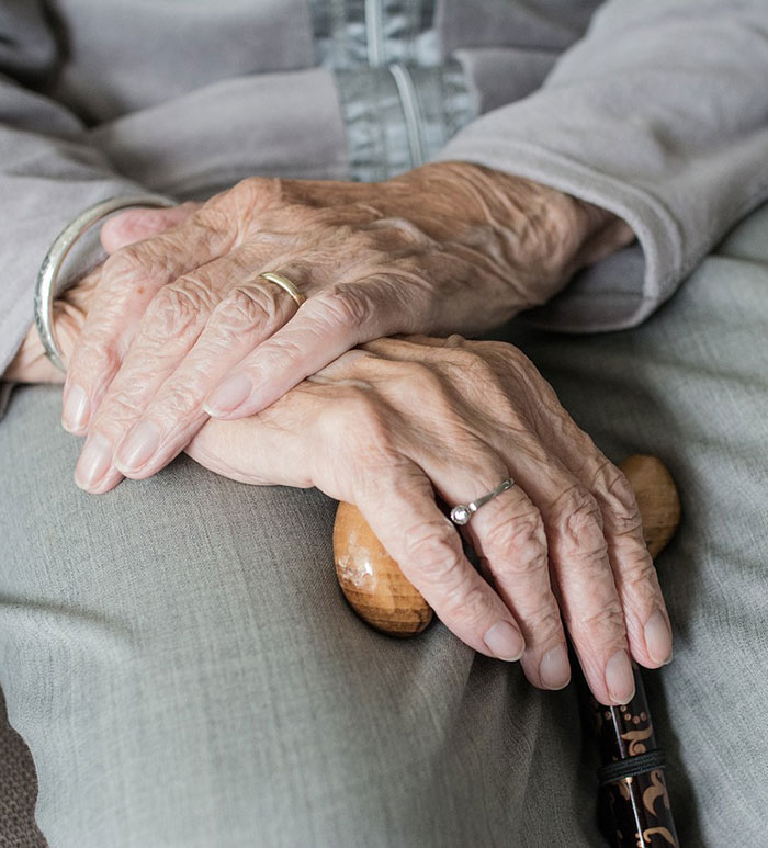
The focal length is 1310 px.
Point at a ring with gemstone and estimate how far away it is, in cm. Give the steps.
Pixel: (475, 505)
Edges: (451, 520), (514, 481)
Apparent size = sqrt((514 - 451)^2 + (520 - 481)^2) = 74 px
Actual size ≈ 2.2 cm
Depth = focal length * actual size / apparent size = 1310 * 2.2 / 74 = 38.9 cm
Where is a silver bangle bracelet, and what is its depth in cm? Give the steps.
Pixel: (61, 253)
Edges: (35, 324), (121, 196)
Apparent size = sqrt((121 - 35)^2 + (324 - 196)^2) = 154 px
Actual size ≈ 5.6 cm
Depth = focal length * actual size / apparent size = 1310 * 5.6 / 154 = 47.6 cm
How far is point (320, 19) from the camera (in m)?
0.602
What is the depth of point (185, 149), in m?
0.584
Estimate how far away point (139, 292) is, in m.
0.448
